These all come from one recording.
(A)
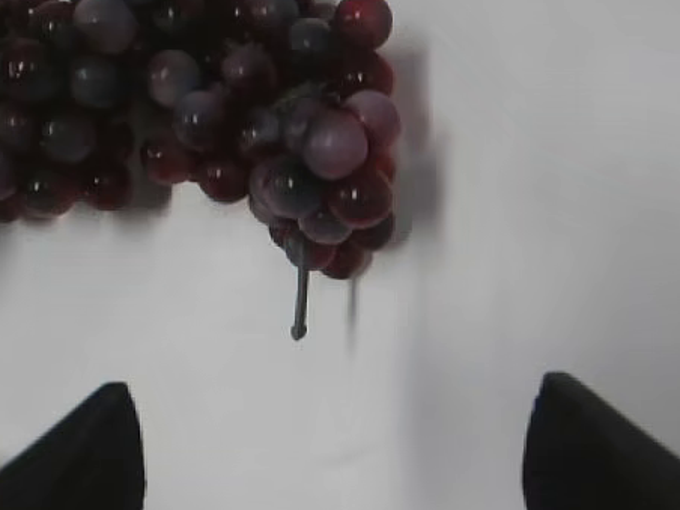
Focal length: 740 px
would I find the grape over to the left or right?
left
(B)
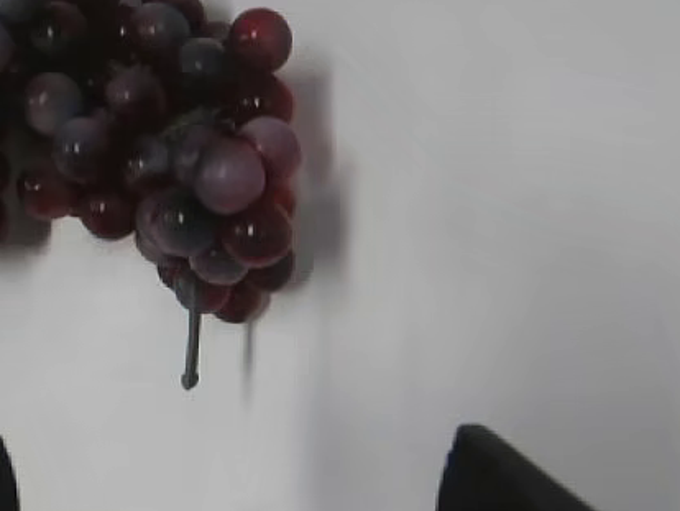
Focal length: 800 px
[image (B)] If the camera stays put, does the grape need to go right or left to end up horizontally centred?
right
